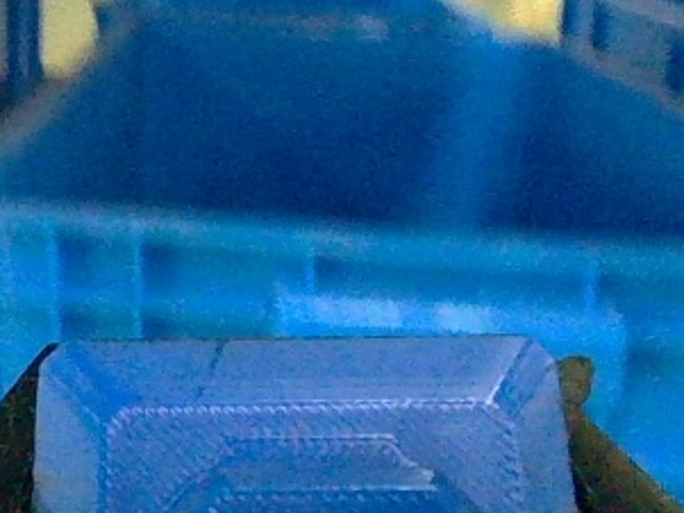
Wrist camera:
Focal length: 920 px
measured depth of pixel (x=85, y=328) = 28.2 centimetres
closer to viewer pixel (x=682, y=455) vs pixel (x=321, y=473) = Pixel (x=321, y=473)
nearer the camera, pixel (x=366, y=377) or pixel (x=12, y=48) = Pixel (x=366, y=377)
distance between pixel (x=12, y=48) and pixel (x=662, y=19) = 63.9 centimetres
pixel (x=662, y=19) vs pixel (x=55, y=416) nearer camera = Pixel (x=55, y=416)
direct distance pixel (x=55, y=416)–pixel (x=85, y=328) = 21.7 centimetres
